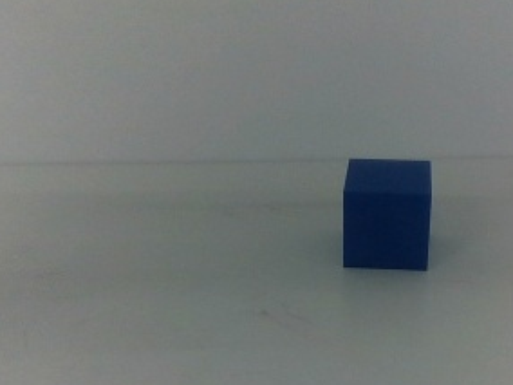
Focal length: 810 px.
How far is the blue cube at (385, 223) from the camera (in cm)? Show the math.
True size ≈ 6.6 cm
Edges: (384, 268), (388, 162)
Size in the image = √((388 − 384)² + (268 − 162)²) = 106 px
Distance from the camera = focal length × true size / size in the image = 810 × 6.6 / 106 = 50.4 cm
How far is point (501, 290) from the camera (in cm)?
46.6
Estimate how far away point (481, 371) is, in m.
0.399
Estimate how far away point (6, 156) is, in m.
0.656
